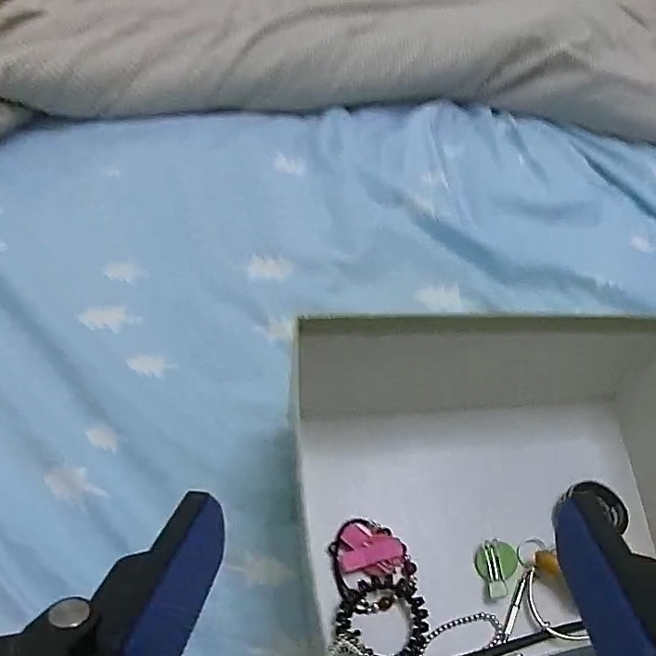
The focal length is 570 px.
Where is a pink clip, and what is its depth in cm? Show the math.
Location: (366, 550)
Edges: (340, 547), (405, 547)
Size in the image = 405 - 340 = 65 px
Real size ~ 3.5 cm
Depth = focal length * real size / size in the image = 570 * 3.5 / 65 = 30.7 cm
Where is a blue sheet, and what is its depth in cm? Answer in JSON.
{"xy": [52, 340], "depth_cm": 34.2}
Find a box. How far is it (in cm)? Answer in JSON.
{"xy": [449, 429], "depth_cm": 36.3}
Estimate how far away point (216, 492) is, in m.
0.314
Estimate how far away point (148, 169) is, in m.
0.465
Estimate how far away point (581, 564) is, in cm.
10.1
